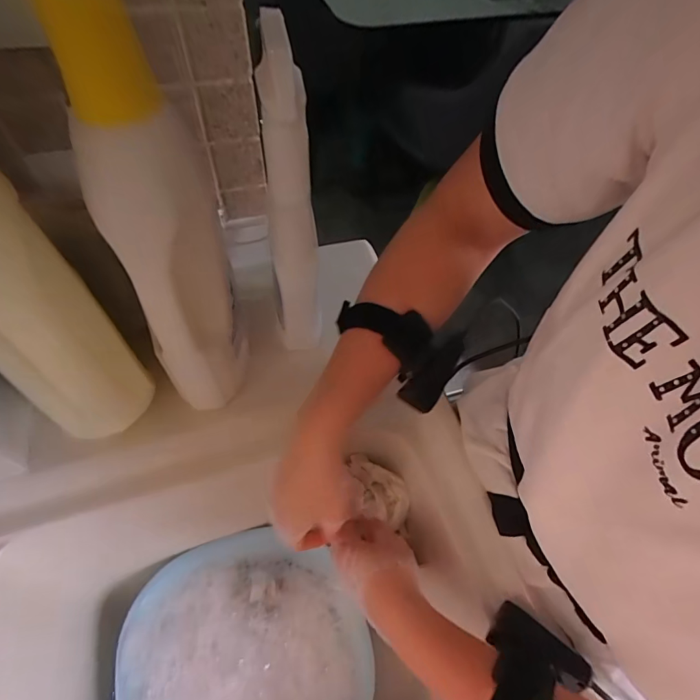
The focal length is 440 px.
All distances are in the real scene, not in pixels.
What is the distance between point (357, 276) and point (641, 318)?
481mm

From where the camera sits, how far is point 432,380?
1.231 feet

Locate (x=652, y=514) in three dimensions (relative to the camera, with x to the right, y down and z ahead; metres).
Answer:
(0.133, 0.073, 0.182)

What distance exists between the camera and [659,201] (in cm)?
18.1

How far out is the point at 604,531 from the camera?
0.681 ft

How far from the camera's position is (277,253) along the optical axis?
0.388 m

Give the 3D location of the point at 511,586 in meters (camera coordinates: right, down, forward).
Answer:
(0.139, 0.203, 0.352)

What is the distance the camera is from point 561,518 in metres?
0.238

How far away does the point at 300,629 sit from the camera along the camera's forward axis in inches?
17.49

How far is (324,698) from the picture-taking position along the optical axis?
39.6cm

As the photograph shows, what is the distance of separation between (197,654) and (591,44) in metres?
0.557

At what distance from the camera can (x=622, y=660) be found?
0.227m

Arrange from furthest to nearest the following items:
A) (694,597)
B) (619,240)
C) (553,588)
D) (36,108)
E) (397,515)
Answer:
(397,515)
(36,108)
(553,588)
(619,240)
(694,597)

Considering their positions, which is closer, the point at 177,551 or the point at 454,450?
the point at 454,450

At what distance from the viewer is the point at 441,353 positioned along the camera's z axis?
0.378 m

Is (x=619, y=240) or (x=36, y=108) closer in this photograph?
(x=619, y=240)

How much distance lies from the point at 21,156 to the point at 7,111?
0.037 metres

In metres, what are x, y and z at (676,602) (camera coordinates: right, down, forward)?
(0.142, 0.110, 0.176)

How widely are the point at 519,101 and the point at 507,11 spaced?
1.451 metres

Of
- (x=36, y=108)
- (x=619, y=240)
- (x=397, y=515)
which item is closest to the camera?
(x=619, y=240)

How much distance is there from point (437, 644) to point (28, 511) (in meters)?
0.353

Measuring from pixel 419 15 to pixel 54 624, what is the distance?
1.442 m

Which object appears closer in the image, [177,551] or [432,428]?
[432,428]
